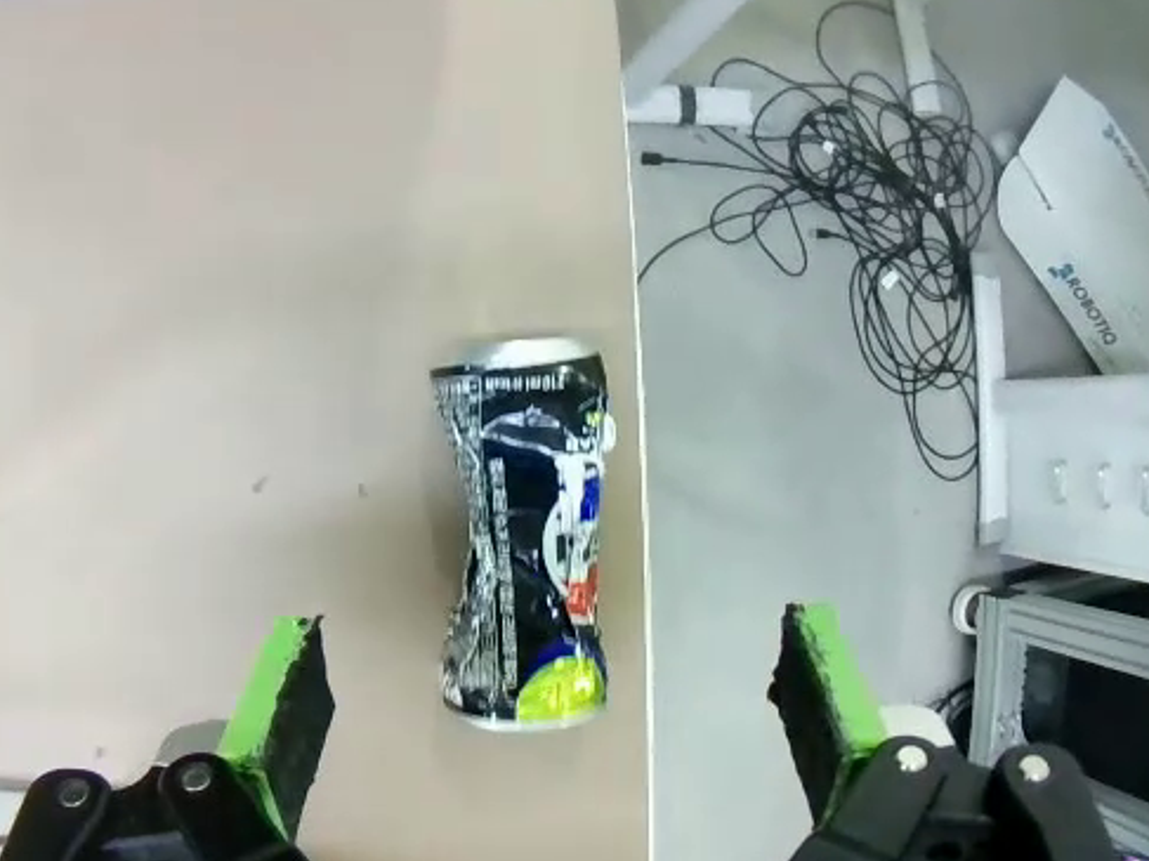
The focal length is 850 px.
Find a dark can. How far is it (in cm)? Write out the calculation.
Location: (527, 534)
Opposite edges: (521, 339), (534, 730)
Apparent size = sqrt((534 - 521)^2 + (730 - 339)^2) = 391 px
Physical size ≈ 11.1 cm
Distance = focal length * physical size / apparent size = 850 * 11.1 / 391 = 24.1 cm
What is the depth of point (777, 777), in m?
1.217
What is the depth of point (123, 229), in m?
0.257
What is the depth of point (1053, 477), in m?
1.182
